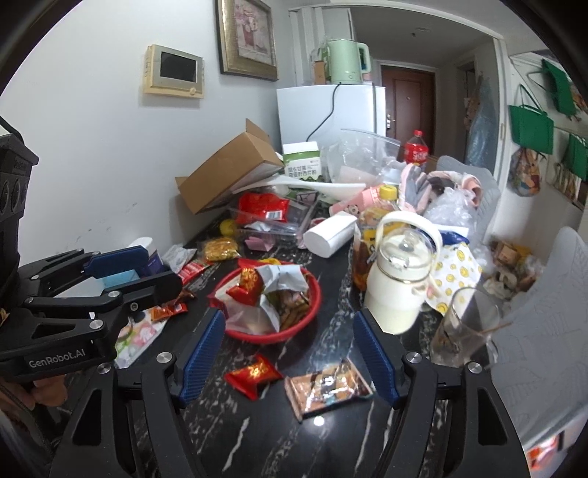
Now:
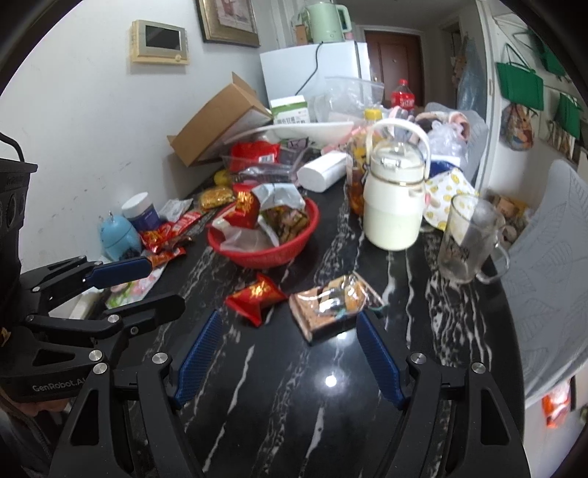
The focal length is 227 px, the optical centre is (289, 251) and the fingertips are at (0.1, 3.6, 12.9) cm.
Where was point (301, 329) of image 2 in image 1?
[293, 409]
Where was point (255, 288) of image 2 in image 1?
[253, 369]
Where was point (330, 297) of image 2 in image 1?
[322, 385]
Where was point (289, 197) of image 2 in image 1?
[293, 281]
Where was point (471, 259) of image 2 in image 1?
[463, 350]
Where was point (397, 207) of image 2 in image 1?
[398, 303]
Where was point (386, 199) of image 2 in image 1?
[389, 294]
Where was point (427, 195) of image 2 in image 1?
[430, 288]
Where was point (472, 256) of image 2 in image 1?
[463, 350]
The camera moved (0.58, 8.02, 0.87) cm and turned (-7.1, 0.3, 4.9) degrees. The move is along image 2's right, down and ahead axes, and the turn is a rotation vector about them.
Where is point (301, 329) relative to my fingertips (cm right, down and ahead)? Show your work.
Match in image 1: (293, 409)
Lens distortion: too large to triangulate
Estimated depth ≈ 26.4 cm
Right of the camera ≈ 1.4 cm
Down from the camera ≈ 9.5 cm
Offset = (right, down, depth) − fingertips = (1.4, 9.5, 26.4) − (0.1, 3.6, 12.9) = (1.3, 5.9, 13.5) cm
Would the fingertips close on that exact spot? no
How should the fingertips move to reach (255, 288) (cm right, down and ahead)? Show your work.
Match in image 1: (253, 369)
Lens distortion: too large to triangulate
Estimated depth ≈ 28.0 cm
Right of the camera = (x − centre x) × depth / focal length = (255 − 289) × 28.0 / 227 = -4.2 cm
Down from the camera = (y − centre y) × depth / focal length = (288 − 251) × 28.0 / 227 = 4.6 cm
Offset = (right, down, depth) − fingertips = (-4.2, 4.6, 28.0) − (0.1, 3.6, 12.9) = (-4.3, 1.0, 15.1) cm
Would the fingertips close on that exact spot? no
